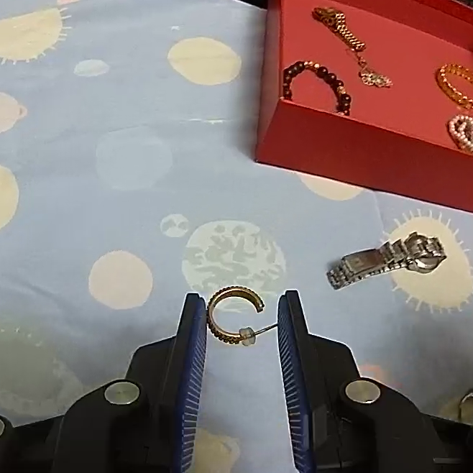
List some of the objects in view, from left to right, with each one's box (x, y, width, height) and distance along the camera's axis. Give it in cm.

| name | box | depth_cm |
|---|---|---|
| gold bracelet | [312, 6, 80, 82] | 36.0 |
| silver wristwatch | [327, 232, 119, 58] | 24.1 |

